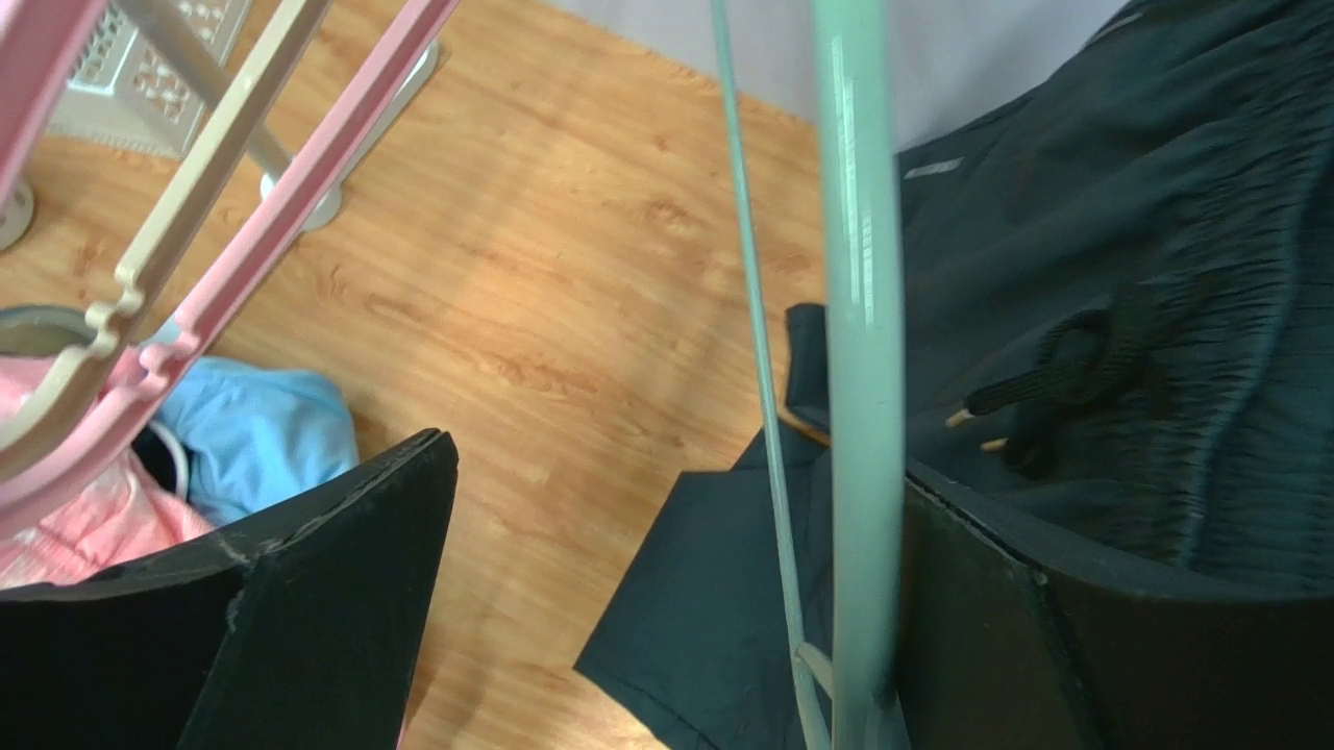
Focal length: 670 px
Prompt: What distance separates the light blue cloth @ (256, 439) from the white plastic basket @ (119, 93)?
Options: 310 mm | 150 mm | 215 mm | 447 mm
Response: 310 mm

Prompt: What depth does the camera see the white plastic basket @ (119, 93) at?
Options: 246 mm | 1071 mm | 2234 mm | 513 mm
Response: 513 mm

